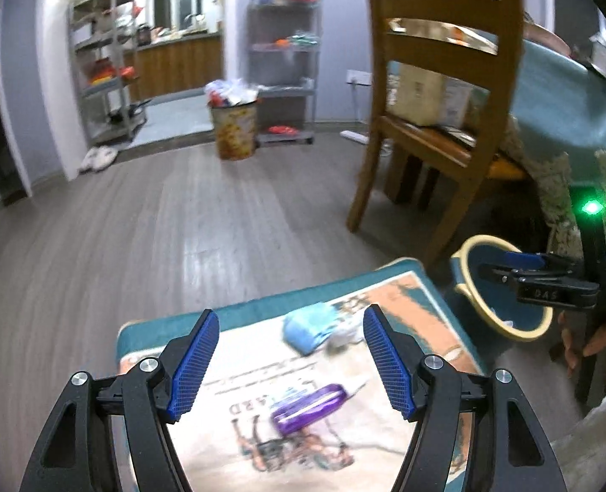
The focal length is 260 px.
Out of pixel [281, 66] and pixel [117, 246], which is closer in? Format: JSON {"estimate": "pixel [117, 246]"}
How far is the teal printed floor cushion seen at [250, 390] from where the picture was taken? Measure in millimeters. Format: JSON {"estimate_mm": 282}
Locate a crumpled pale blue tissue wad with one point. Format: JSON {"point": [307, 332]}
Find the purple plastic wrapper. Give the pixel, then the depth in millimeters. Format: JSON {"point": [309, 406], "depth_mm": 254}
